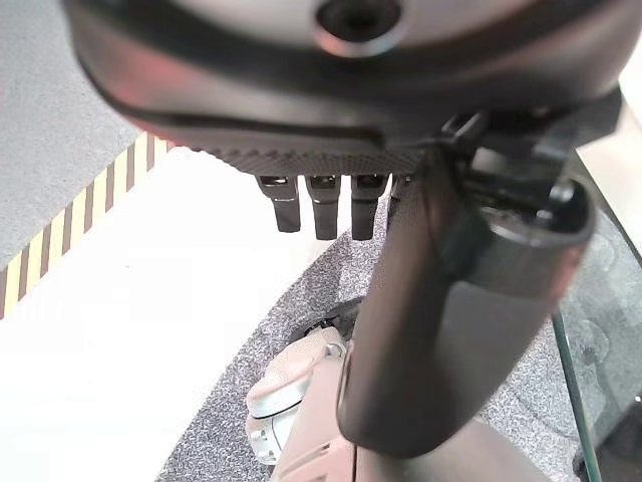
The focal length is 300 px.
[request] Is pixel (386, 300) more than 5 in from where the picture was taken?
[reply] No.
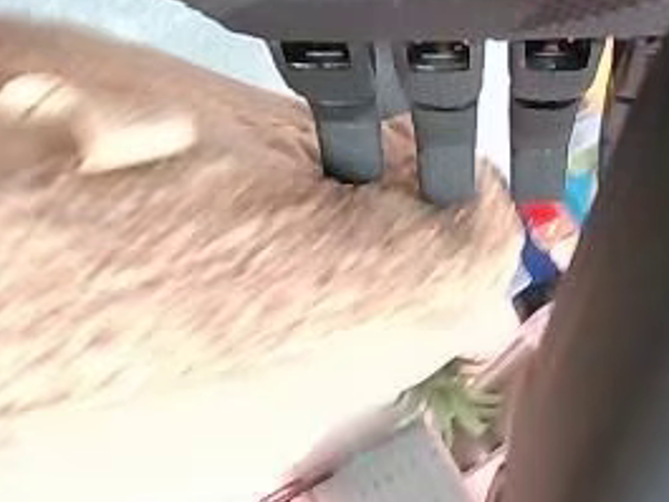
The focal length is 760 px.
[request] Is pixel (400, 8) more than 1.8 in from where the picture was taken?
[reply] Yes.
